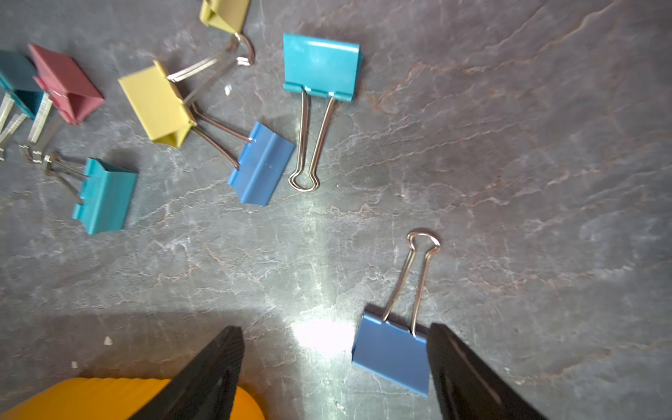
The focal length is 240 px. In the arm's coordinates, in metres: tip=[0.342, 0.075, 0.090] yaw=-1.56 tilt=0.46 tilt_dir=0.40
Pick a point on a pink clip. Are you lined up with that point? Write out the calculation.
Pink clip: at (61, 81)
Where the gripper would land: (353, 276)
Error right in the picture ≈ -0.232 m
Error up in the picture ≈ 0.139 m
Picture right, in the arm's axes = (cos(yaw), sin(yaw)) = (cos(-1.56), sin(-1.56)) = (0.011, -1.000)
Picture up, in the arm's axes = (-sin(yaw), cos(yaw)) = (1.000, 0.011)
Move = error right × picture right + error up × picture up = -0.232 × (0.011, -1.000) + 0.139 × (1.000, 0.011) = (0.136, 0.234) m
Goal = tip + move = (0.342, 0.075) + (0.136, 0.234) = (0.478, 0.309) m
Length of the move = √(0.136² + 0.234²) = 0.271 m
Lined up (within 0.02 m)? 0.271 ≥ 0.02, so no
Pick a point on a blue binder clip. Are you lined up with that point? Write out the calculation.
Blue binder clip: at (388, 349)
Where the gripper would land: (353, 276)
Error right in the picture ≈ 0.026 m
Error up in the picture ≈ -0.043 m
Picture right, in the arm's axes = (cos(yaw), sin(yaw)) = (cos(-1.56), sin(-1.56)) = (0.011, -1.000)
Picture up, in the arm's axes = (-sin(yaw), cos(yaw)) = (1.000, 0.011)
Move = error right × picture right + error up × picture up = 0.026 × (0.011, -1.000) + (-0.043) × (1.000, 0.011) = (-0.043, -0.026) m
Goal = tip + move = (0.342, 0.075) + (-0.043, -0.026) = (0.299, 0.049) m
Length of the move = √((-0.043)² + (-0.026)²) = 0.050 m
Lined up (within 0.02 m)? 0.050 ≥ 0.02, so no
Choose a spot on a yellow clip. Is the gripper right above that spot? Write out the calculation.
Yellow clip: at (222, 13)
Where the gripper would land: (353, 276)
Error right in the picture ≈ -0.092 m
Error up in the picture ≈ 0.174 m
Picture right, in the arm's axes = (cos(yaw), sin(yaw)) = (cos(-1.56), sin(-1.56)) = (0.011, -1.000)
Picture up, in the arm's axes = (-sin(yaw), cos(yaw)) = (1.000, 0.011)
Move = error right × picture right + error up × picture up = -0.092 × (0.011, -1.000) + 0.174 × (1.000, 0.011) = (0.173, 0.094) m
Goal = tip + move = (0.342, 0.075) + (0.173, 0.094) = (0.515, 0.169) m
Length of the move = √(0.173² + 0.094²) = 0.197 m
Lined up (within 0.02 m)? 0.197 ≥ 0.02, so no
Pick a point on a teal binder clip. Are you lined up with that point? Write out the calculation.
Teal binder clip: at (103, 197)
Where the gripper would land: (353, 276)
Error right in the picture ≈ -0.198 m
Error up in the picture ≈ 0.053 m
Picture right, in the arm's axes = (cos(yaw), sin(yaw)) = (cos(-1.56), sin(-1.56)) = (0.011, -1.000)
Picture up, in the arm's axes = (-sin(yaw), cos(yaw)) = (1.000, 0.011)
Move = error right × picture right + error up × picture up = -0.198 × (0.011, -1.000) + 0.053 × (1.000, 0.011) = (0.051, 0.199) m
Goal = tip + move = (0.342, 0.075) + (0.051, 0.199) = (0.393, 0.274) m
Length of the move = √(0.051² + 0.199²) = 0.205 m
Lined up (within 0.02 m)? 0.205 ≥ 0.02, so no
